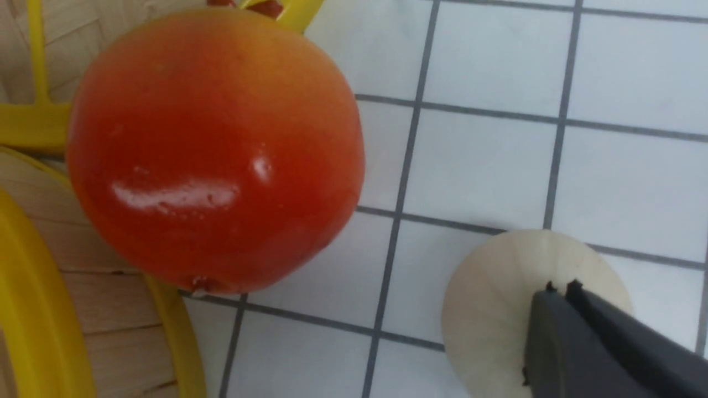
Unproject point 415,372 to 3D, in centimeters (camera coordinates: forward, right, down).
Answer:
(16.5, 1.7, 5.4)

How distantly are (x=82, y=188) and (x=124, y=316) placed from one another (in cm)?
4.5

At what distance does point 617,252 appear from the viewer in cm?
16.0

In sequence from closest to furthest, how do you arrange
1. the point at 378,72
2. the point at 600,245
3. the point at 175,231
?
1. the point at 175,231
2. the point at 600,245
3. the point at 378,72

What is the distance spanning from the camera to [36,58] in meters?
0.18

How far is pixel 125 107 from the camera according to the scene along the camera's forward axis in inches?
4.42

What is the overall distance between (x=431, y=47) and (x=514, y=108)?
1.47 inches

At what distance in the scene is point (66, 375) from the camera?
0.384 ft

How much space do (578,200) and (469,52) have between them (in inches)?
2.52

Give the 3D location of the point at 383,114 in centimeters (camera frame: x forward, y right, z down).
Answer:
(18.1, 0.7, -3.4)

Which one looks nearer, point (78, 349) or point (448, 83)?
point (78, 349)

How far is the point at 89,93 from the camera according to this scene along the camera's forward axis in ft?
0.39

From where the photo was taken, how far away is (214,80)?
0.364 feet

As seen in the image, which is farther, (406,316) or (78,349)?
(406,316)

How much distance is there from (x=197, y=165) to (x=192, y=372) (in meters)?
0.09

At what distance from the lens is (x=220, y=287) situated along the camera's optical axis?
0.13m

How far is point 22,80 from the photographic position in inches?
7.17

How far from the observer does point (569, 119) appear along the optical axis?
0.556ft

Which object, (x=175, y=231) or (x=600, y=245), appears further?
(x=600, y=245)

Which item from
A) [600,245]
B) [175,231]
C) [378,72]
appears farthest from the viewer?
[378,72]

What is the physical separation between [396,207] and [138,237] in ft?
0.28

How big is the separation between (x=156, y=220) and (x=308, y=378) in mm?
84

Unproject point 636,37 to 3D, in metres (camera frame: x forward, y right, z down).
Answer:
(0.170, 0.092, -0.058)
